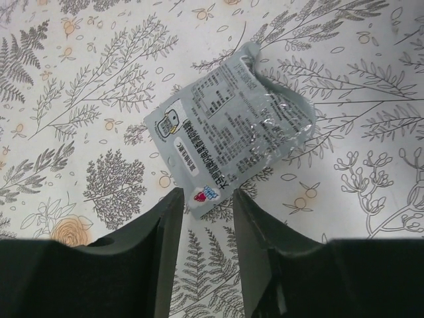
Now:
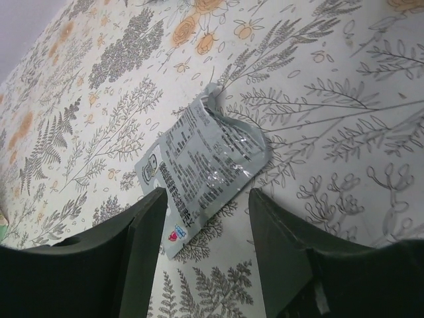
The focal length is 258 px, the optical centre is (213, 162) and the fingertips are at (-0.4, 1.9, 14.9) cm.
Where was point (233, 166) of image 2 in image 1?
[280, 135]
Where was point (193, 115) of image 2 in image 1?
[233, 75]
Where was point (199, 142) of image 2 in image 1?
[241, 106]
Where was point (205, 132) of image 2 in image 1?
[249, 96]
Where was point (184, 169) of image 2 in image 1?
[219, 131]
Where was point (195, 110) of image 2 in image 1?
[235, 70]
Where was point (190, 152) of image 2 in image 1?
[229, 114]
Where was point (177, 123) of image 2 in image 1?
[209, 80]
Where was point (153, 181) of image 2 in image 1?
[173, 138]
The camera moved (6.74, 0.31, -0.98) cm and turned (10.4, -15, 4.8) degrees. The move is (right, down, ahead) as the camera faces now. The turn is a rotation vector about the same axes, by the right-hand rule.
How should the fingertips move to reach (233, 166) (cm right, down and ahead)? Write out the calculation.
Same point in image 1: (280, 135)
Lens distortion: small
Corrected for the turn = (280, 135) rotated by (-10.4, 15, -4.8) degrees = (358, 173)
Parallax in x = 358 - 233 = 125 px
Pixels from centre = 358 - 213 = 145 px
Depth = (focal length * move right - pixels from centre * move ahead) / parallax = (258 * 6.74 - 145 * (-0.98)) / 125 = (1738.92 - (-142.1)) / 125 = 1881.02 / 125 = 15.0 cm
Right of the camera = (x - centre x) * depth / focal length = (233 - 213) * 15.0 / 258 = 1.2 cm
Down from the camera = (y - centre y) * depth / focal length = (166 - 162) * 15.0 / 258 = 0.2 cm
Offset = (right, down, depth) - fingertips = (1.2, 0.2, 15.0) - (-0.4, 1.9, 14.9) = (1.6, -1.7, 0.1) cm
Between the fingers? maybe
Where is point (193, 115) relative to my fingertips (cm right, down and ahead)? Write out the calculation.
Same point in image 1: (233, 75)
Lens distortion: small
Corrected for the turn = (233, 75) rotated by (-10.4, 15, -4.8) degrees = (296, 118)
Parallax in x = 296 - 193 = 103 px
Pixels from centre = 296 - 213 = 83 px
Depth = (focal length * move right - pixels from centre * move ahead) / parallax = (258 * 6.74 - 83 * (-0.98)) / 103 = (1738.92 - (-81.34)) / 103 = 1820.26 / 103 = 17.7 cm
Right of the camera = (x - centre x) * depth / focal length = (193 - 213) * 17.7 / 258 = -1.4 cm
Down from the camera = (y - centre y) * depth / focal length = (115 - 162) * 17.7 / 258 = -3.2 cm
Offset = (right, down, depth) - fingertips = (-1.4, -3.2, 17.7) - (-0.4, 1.9, 14.9) = (-1.0, -5.1, 2.8) cm
Between the fingers? no
